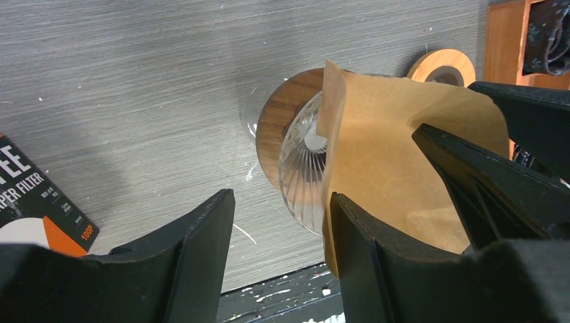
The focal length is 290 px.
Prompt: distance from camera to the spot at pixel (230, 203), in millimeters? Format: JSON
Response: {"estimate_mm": 137}

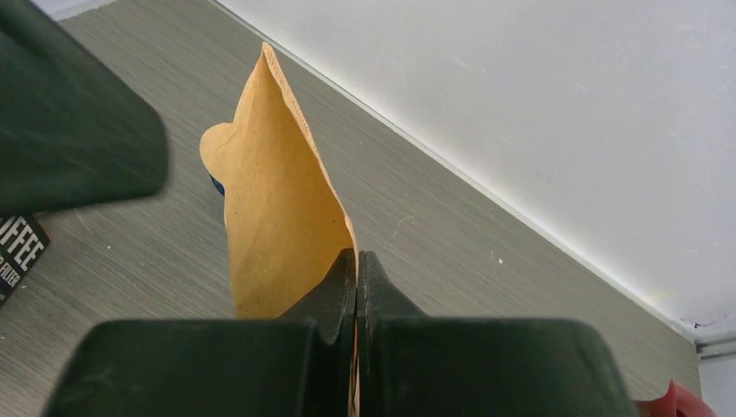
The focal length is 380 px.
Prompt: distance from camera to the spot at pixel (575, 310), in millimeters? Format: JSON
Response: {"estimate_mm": 585}

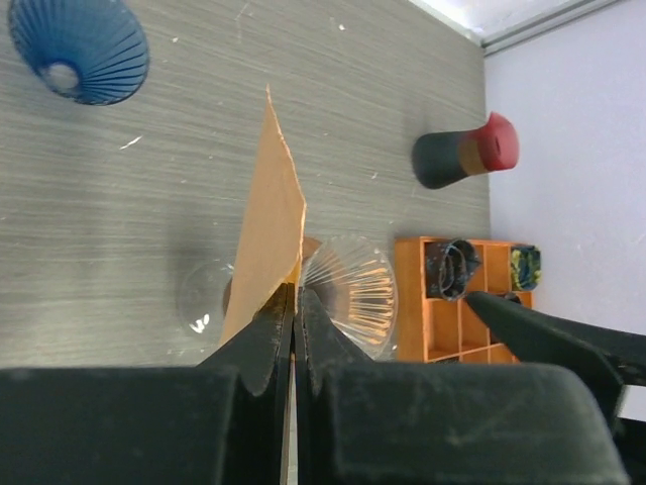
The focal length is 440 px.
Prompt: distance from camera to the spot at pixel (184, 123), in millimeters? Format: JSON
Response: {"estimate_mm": 439}

